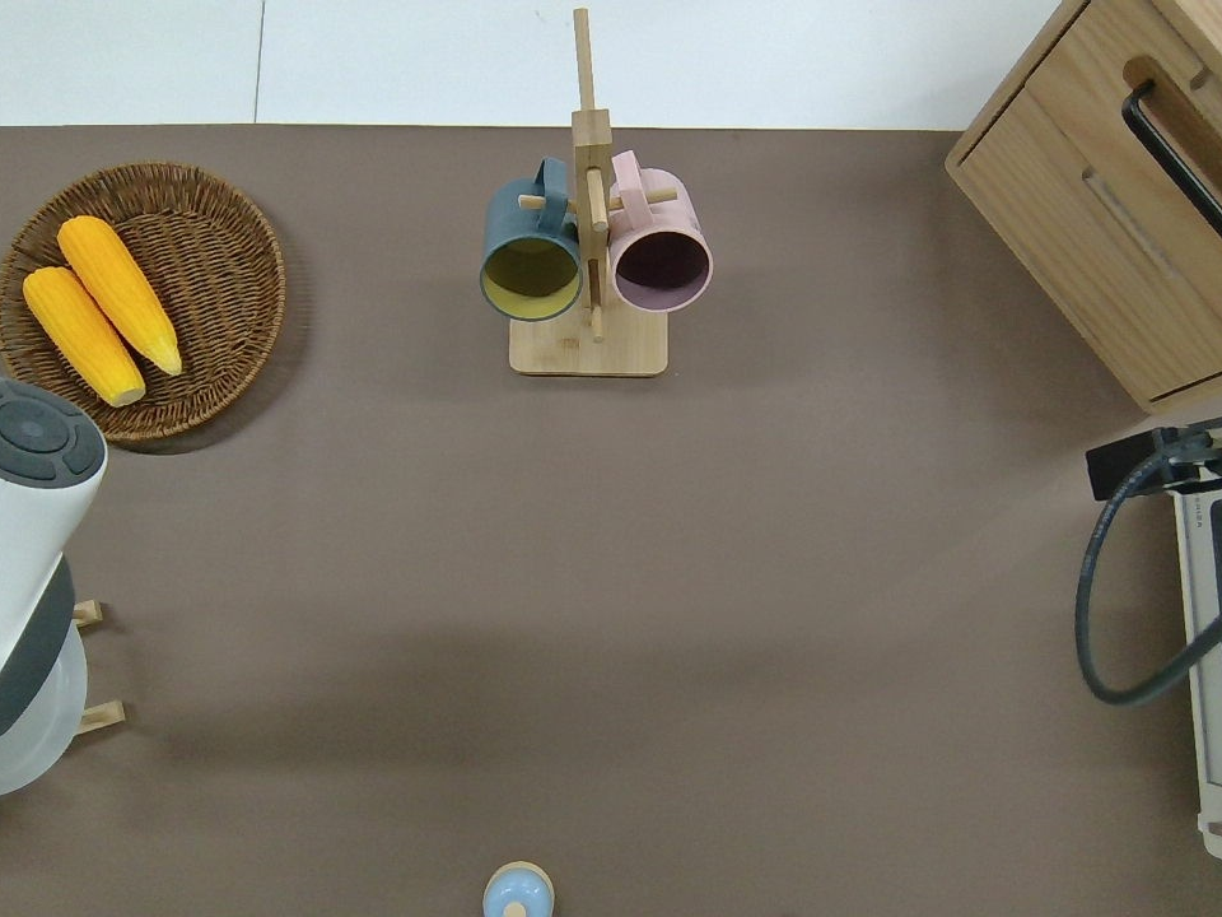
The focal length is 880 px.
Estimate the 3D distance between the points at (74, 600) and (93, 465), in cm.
7.2
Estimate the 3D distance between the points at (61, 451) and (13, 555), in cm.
5.3
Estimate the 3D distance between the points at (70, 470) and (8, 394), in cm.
4.7
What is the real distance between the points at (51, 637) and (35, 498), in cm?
6.9
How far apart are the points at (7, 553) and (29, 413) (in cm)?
6.9
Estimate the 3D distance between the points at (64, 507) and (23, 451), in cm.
3.1
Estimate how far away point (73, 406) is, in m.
0.446
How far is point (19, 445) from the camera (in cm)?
40.9
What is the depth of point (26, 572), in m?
0.408
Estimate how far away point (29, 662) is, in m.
0.406
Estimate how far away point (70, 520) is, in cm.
43.1
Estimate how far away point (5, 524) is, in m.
0.399
